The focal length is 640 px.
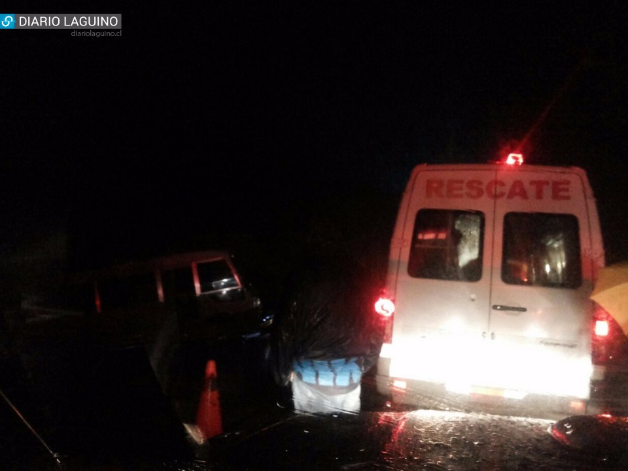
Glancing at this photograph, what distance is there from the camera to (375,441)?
3.61 metres

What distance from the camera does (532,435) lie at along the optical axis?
12.2 ft

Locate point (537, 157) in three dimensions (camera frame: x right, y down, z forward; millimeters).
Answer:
(5801, -2029, 16740)

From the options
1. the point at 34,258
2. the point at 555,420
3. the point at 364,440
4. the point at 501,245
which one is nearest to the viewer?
the point at 364,440

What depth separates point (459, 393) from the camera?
5.40 meters

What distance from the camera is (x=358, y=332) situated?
381cm

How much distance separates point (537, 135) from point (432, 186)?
1250 centimetres

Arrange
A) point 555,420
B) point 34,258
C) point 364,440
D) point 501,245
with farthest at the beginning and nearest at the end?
point 34,258
point 501,245
point 555,420
point 364,440

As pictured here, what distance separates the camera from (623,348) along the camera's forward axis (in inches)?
220

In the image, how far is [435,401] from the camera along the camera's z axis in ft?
17.1

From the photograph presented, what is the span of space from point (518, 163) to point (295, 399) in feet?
9.71

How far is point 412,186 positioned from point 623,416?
2.42m

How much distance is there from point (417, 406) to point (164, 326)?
5.77 m

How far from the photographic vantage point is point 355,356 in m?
3.86

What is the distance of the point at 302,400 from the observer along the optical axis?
4.07 metres

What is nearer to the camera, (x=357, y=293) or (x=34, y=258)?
(x=357, y=293)

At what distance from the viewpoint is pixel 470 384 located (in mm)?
5435

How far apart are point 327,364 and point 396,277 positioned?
6.17 ft

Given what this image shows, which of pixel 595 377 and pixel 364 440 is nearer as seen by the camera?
pixel 364 440

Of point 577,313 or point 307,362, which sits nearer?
point 307,362

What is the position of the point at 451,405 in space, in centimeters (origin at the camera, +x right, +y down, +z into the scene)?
(109, 136, 513)

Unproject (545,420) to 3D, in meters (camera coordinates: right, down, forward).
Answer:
(1.50, 1.20, 4.17)

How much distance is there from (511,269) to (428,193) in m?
0.94
